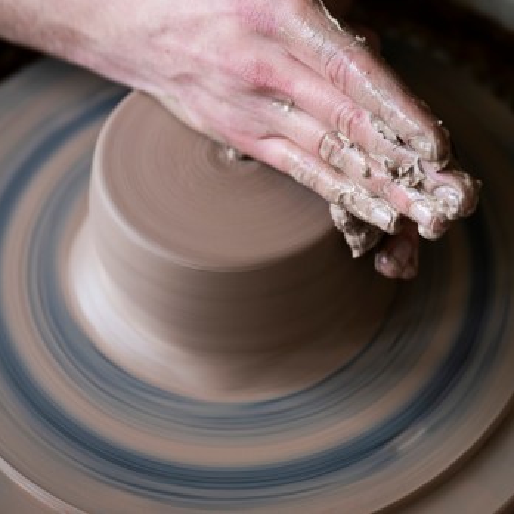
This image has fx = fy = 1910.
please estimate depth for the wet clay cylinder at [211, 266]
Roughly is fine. 82 centimeters.
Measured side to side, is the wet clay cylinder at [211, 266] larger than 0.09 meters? Yes.
